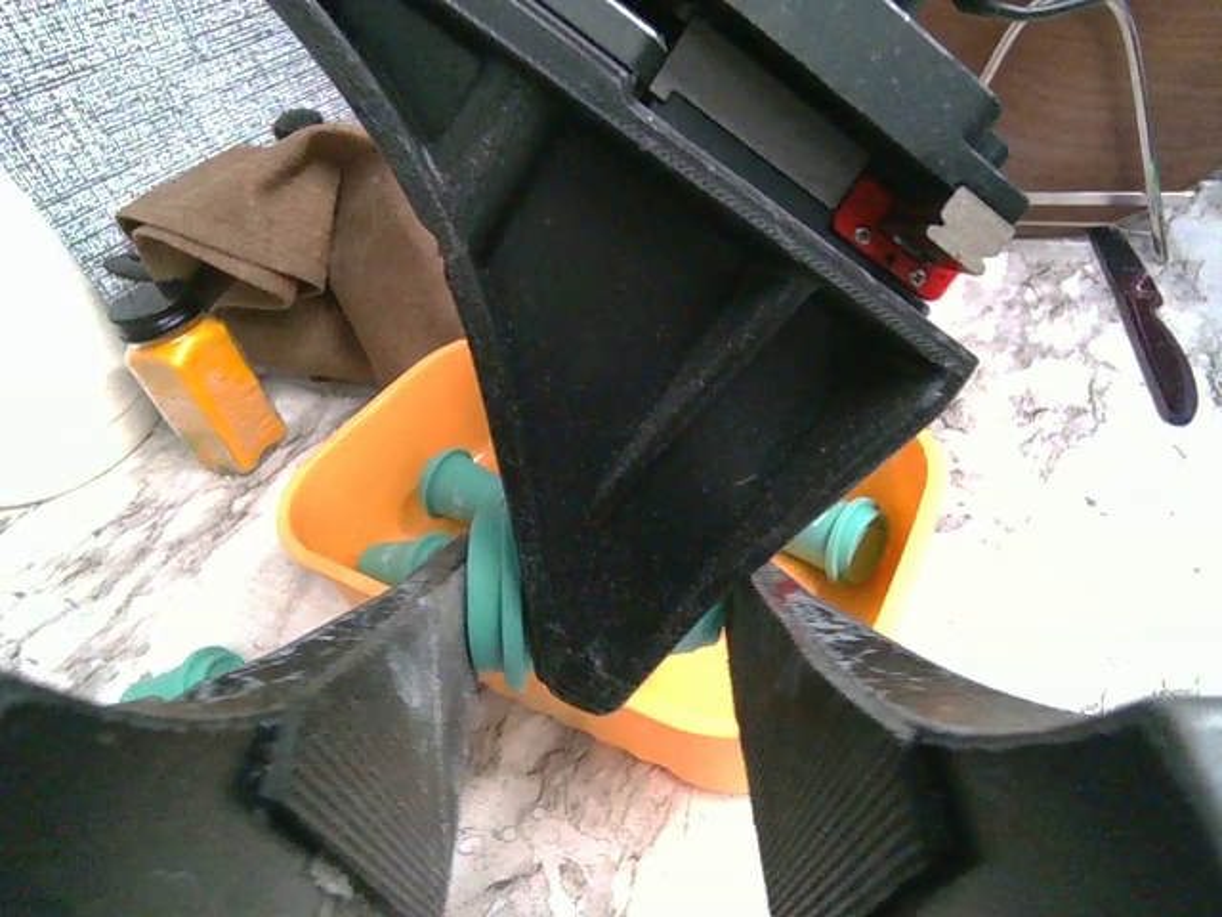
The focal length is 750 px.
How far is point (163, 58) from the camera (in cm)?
58.8
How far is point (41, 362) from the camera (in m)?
0.416
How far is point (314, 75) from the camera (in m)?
0.699
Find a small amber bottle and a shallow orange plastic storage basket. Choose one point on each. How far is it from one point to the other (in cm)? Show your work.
Small amber bottle: at (184, 358), depth: about 38.3 cm
Shallow orange plastic storage basket: at (350, 501), depth: about 33.7 cm
Difference across the image: about 12.5 cm
Depth difference = 38.3 - 33.7 = 4.6 cm
Distance = sqrt(difference across the image^2 + depth difference^2) = sqrt(12.5^2 + 4.6^2) = 13.3 cm
